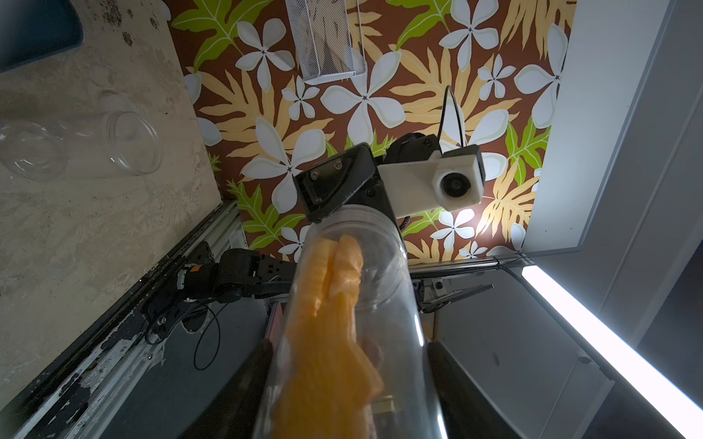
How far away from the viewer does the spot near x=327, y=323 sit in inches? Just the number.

3.1

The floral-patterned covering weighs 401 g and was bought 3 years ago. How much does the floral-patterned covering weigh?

The floral-patterned covering weighs 401 g.

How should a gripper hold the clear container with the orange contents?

Grip it firmly but gently so that it neither slips nor cracks.

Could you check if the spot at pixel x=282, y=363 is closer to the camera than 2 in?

Nope

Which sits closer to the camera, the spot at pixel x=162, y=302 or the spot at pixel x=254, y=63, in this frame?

spot at pixel x=162, y=302

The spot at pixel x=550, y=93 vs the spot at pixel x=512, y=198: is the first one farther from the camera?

Nope

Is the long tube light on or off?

On

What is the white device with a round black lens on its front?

Camera

